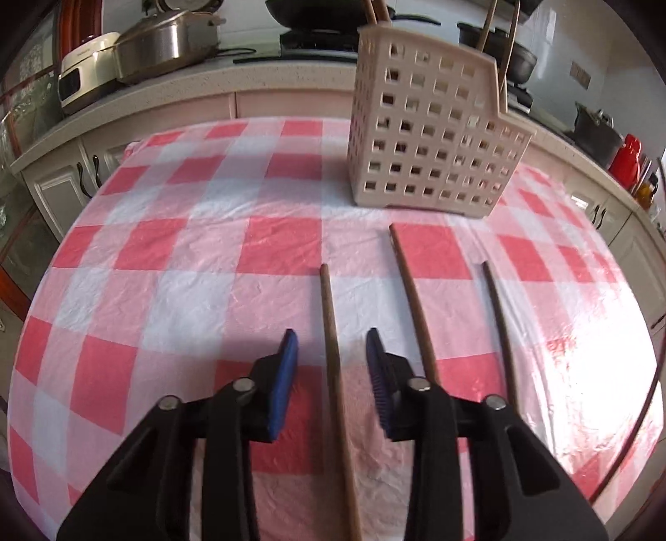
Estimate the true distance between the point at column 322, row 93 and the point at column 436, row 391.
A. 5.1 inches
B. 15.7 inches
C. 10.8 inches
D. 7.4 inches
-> B
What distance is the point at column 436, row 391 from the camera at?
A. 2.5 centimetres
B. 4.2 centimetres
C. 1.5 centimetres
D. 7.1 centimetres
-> D
